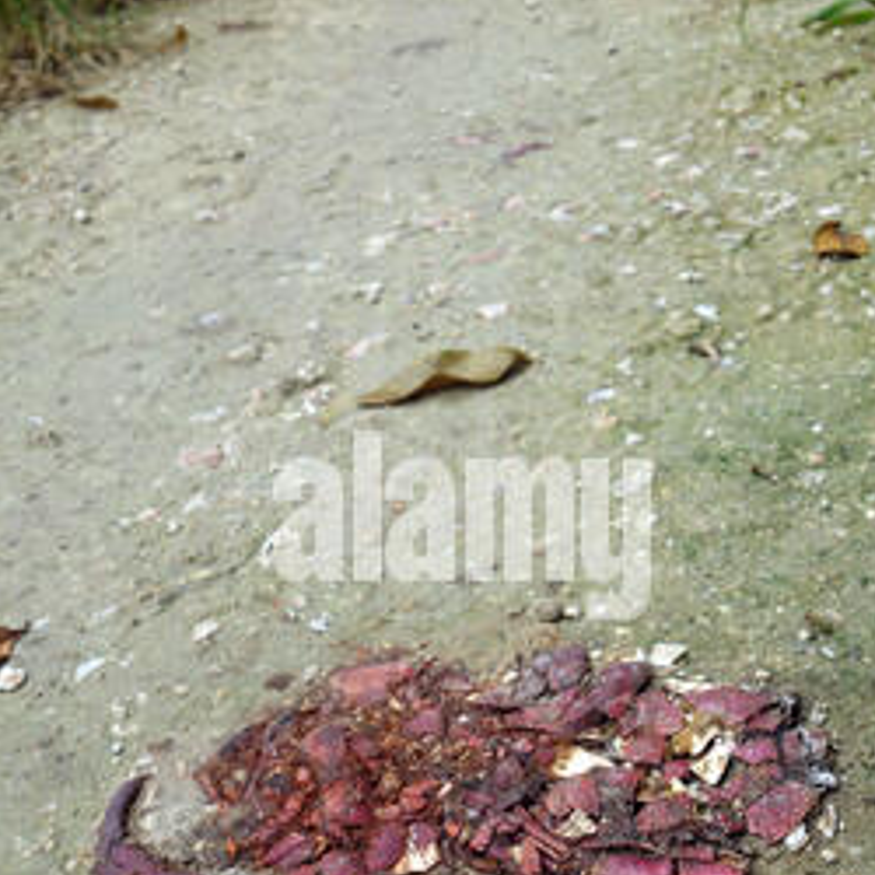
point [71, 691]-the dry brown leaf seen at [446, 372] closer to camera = point [71, 691]
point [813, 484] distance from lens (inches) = 24
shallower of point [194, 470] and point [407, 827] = point [407, 827]
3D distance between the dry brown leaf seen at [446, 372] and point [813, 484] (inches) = 7
